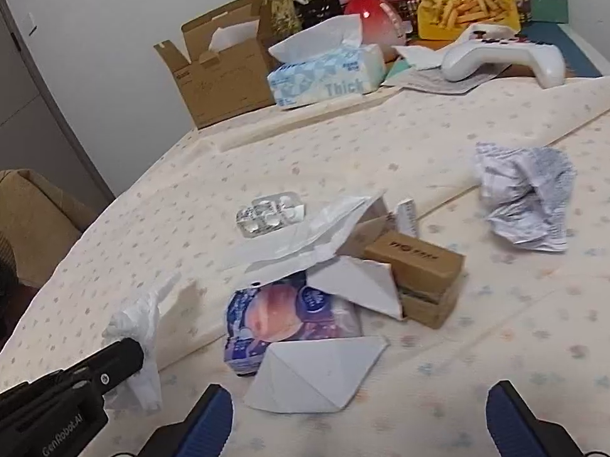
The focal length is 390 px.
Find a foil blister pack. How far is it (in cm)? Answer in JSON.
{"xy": [272, 216], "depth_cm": 27.4}
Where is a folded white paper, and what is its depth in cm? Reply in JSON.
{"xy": [319, 373], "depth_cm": 18.1}
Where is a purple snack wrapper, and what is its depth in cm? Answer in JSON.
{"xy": [288, 323], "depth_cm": 20.8}
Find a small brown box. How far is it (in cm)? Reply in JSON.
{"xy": [420, 273], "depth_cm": 18.1}
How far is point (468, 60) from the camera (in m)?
0.399
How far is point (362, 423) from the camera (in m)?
0.175
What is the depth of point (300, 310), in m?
0.211
